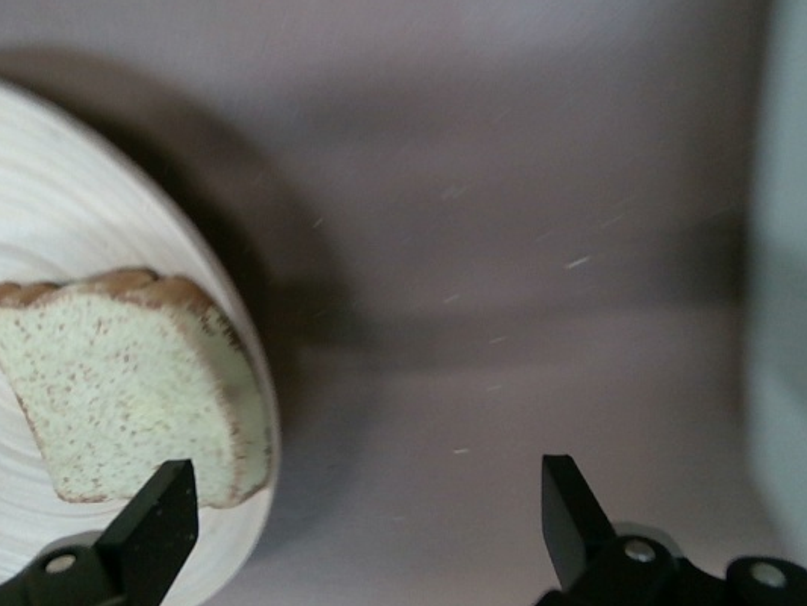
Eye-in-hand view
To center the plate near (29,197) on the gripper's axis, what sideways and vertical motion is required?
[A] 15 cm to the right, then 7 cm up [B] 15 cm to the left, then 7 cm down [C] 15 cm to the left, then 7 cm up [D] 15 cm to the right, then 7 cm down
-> [C] 15 cm to the left, then 7 cm up
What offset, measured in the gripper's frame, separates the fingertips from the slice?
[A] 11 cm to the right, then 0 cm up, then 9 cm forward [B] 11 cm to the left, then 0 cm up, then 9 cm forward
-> [B] 11 cm to the left, then 0 cm up, then 9 cm forward
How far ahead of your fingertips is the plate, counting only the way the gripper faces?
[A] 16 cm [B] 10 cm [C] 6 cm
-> [B] 10 cm
